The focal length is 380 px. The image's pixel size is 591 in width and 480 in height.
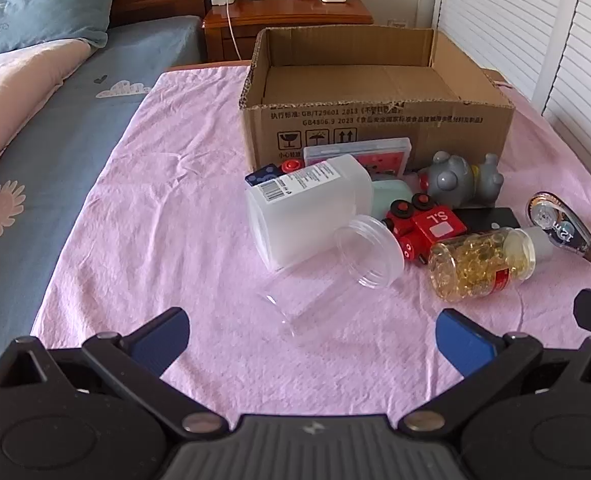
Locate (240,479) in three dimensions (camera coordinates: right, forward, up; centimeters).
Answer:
(-0.9, 4.8, -3.5)

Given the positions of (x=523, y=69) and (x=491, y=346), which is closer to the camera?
(x=491, y=346)

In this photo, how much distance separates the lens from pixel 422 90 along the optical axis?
1.443ft

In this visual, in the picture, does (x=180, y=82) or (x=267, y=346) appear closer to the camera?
(x=267, y=346)

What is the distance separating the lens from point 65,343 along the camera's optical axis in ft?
0.797

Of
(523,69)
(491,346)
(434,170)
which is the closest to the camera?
(491,346)

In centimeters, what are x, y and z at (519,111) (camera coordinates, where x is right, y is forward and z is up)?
(30.6, 43.1, 17.3)

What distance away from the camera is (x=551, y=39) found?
559 millimetres

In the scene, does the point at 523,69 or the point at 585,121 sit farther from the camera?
the point at 523,69

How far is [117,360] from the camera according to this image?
0.265 feet

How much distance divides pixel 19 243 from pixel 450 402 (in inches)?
21.25

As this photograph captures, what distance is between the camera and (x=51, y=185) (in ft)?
1.620

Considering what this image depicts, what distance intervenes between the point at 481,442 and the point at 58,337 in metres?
0.294

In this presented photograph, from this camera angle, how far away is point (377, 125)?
310mm

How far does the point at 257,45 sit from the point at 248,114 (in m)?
0.173

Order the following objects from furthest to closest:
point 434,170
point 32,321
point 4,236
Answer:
point 4,236
point 32,321
point 434,170

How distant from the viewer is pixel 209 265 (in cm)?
29.1

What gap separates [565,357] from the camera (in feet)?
0.251

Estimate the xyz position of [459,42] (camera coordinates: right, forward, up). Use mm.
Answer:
(545, 1057, 657)

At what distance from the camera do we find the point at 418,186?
1.114 ft

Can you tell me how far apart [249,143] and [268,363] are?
0.607ft

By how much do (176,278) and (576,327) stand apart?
31.9 centimetres

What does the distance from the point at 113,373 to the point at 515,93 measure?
2.004 ft
